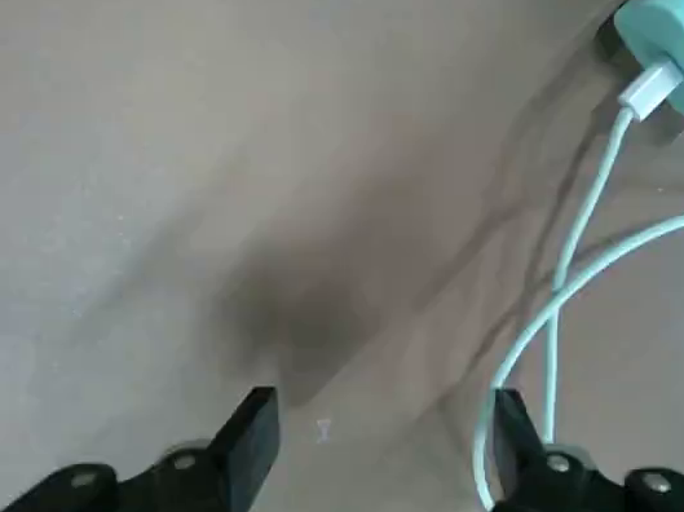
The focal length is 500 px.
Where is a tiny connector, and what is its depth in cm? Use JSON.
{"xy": [661, 78], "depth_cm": 14.0}
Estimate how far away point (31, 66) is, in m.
0.127
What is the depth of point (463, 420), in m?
0.177
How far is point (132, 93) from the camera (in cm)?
13.3
